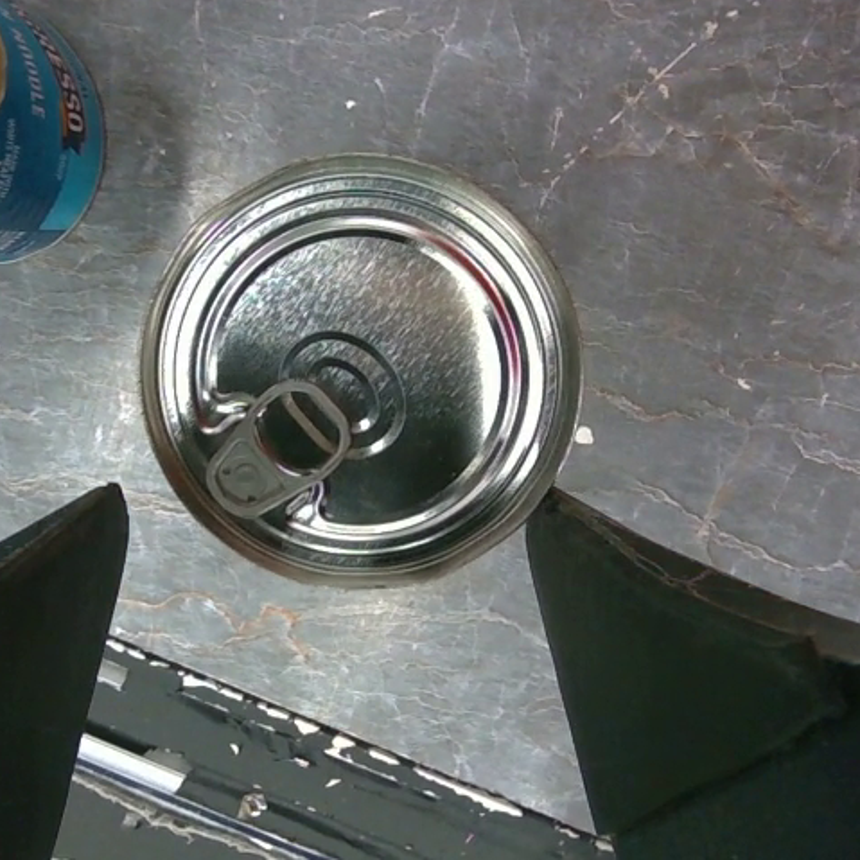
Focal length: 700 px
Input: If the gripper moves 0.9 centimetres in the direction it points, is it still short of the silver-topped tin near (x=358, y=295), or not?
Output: Yes.
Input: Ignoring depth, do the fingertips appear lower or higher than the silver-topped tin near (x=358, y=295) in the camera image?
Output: Lower.
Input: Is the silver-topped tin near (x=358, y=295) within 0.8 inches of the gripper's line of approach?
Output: No.
